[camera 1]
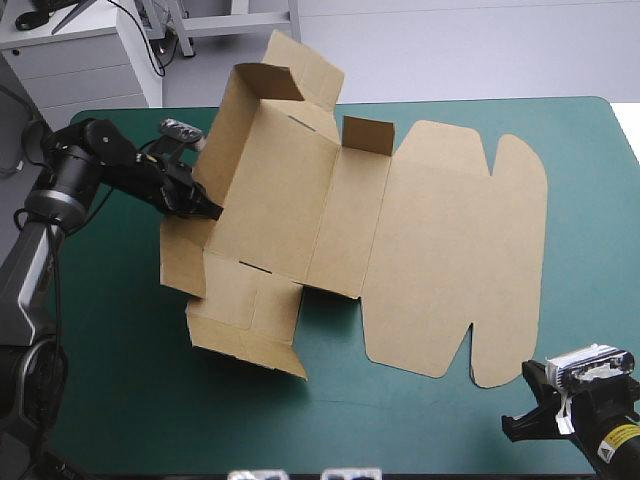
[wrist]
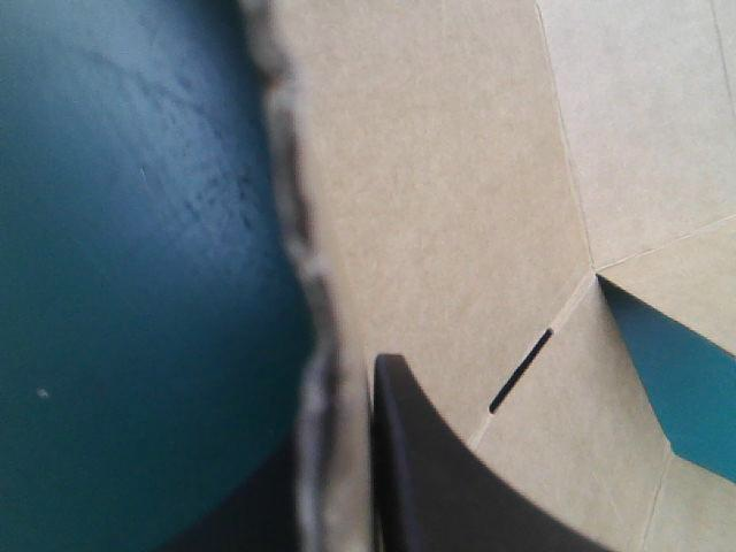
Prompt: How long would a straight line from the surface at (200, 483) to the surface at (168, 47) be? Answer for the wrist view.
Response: 199 millimetres

